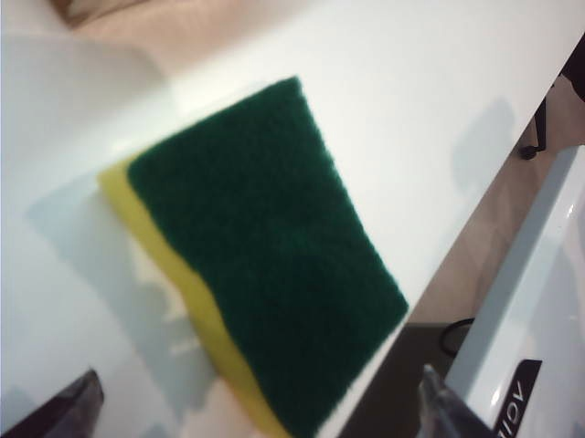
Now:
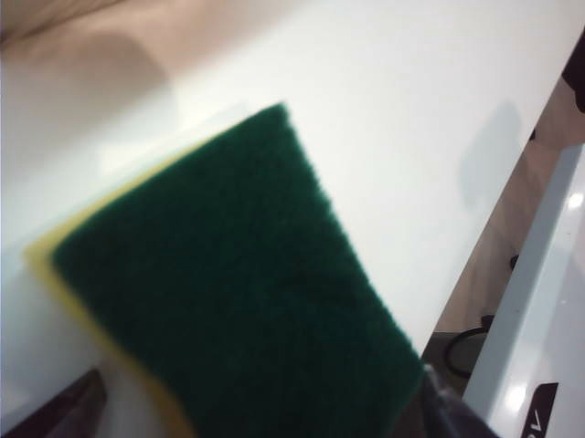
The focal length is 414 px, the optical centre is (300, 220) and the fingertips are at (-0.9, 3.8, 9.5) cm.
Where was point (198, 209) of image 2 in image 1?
[227, 152]
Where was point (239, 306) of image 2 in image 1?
[256, 233]
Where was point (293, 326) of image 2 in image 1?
[298, 256]
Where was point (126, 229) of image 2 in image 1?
[176, 159]
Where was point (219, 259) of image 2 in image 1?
[242, 193]
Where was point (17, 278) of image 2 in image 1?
[89, 197]
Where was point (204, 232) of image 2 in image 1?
[231, 170]
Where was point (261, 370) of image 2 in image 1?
[271, 287]
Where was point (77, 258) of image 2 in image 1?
[144, 173]
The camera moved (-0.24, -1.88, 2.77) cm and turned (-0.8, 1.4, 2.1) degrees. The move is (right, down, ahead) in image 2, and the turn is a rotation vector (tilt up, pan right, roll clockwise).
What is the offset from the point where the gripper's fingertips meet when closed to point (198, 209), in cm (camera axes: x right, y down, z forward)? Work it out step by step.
Same point in image 1: (227, 152)
Lens distortion: small
Corrected for the turn = (227, 152) rotated by (0.8, -1.4, -2.1) degrees = (214, 149)
Parallax in y = 149 - 209 = -60 px
Pixels from centre = 149 - 220 = -71 px
Depth = (focal length * move down - pixels from centre * move ahead) / parallax = (414 * (-1.88) - (-71) * 2.77) / (-60) = (-778.32 - (-196.67)) / (-60) = -581.65 / (-60) = 9.7 cm
Right of the camera = (x - centre x) * depth / focal length = (198 - 300) * 9.7 / 414 = -2.4 cm
Down from the camera = (y - centre y) * depth / focal length = (209 - 220) * 9.7 / 414 = -0.3 cm
From the fingertips = (right, down, depth) - fingertips = (-2.4, -0.3, 9.7) - (-0.9, 3.8, 9.5) = (-1.5, -4.1, 0.2) cm
Between the fingers? no
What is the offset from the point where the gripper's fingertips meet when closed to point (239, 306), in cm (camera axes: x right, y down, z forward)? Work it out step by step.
Same point in image 1: (256, 233)
Lens distortion: small
Corrected for the turn = (256, 233) rotated by (0.8, -1.4, -2.1) degrees = (246, 229)
Parallax in y = 229 - 306 = -77 px
Pixels from centre = 229 - 220 = 9 px
Depth = (focal length * move down - pixels from centre * move ahead) / parallax = (414 * (-1.88) - 9 * 2.77) / (-77) = (-778.32 - 24.93) / (-77) = -803.25 / (-77) = 10.4 cm
Right of the camera = (x - centre x) * depth / focal length = (239 - 300) * 10.4 / 414 = -1.5 cm
Down from the camera = (y - centre y) * depth / focal length = (306 - 220) * 10.4 / 414 = 2.2 cm
From the fingertips = (right, down, depth) - fingertips = (-1.5, 2.2, 10.4) - (-0.9, 3.8, 9.5) = (-0.6, -1.6, 0.9) cm
Between the fingers? no
